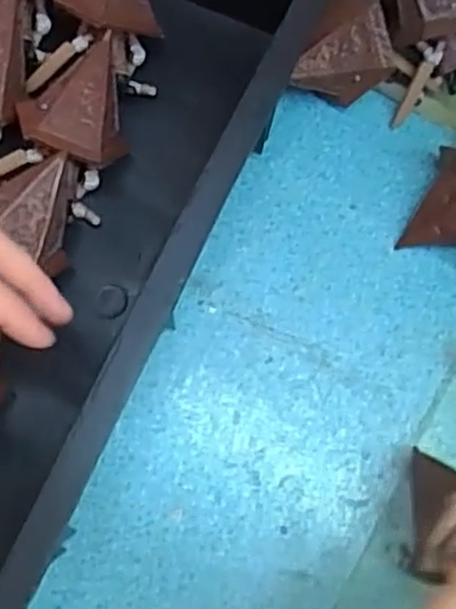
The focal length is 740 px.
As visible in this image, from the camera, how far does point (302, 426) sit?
429 millimetres

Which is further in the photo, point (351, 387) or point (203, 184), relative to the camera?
point (351, 387)

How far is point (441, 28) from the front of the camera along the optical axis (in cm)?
41.1

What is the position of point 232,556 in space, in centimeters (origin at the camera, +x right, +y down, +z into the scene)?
(0.3, 13.7, 41.5)

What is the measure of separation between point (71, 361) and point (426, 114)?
27.2 centimetres

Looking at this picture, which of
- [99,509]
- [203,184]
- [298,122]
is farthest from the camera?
[298,122]

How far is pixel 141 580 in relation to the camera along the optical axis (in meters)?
0.41

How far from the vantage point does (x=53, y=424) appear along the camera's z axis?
0.42 m

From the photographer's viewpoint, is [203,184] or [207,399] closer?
[203,184]

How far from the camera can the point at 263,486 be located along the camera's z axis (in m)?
0.42

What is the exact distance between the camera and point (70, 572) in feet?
1.35

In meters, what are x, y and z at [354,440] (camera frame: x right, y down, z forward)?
(0.072, 0.077, 0.427)

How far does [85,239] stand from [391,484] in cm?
22.6

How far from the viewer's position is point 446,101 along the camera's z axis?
1.544 feet

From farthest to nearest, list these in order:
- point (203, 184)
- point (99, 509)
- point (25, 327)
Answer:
point (99, 509) > point (203, 184) > point (25, 327)

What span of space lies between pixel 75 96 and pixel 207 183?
10.4 cm

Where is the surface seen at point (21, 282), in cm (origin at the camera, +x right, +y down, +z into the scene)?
(-8.4, -0.9, 30.0)

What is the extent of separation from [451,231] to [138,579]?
0.858 feet

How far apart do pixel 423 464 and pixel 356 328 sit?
8.4 centimetres

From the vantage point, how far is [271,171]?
45.8cm

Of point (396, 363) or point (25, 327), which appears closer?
point (25, 327)

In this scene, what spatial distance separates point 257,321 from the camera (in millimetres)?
441

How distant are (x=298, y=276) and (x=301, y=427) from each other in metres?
0.09
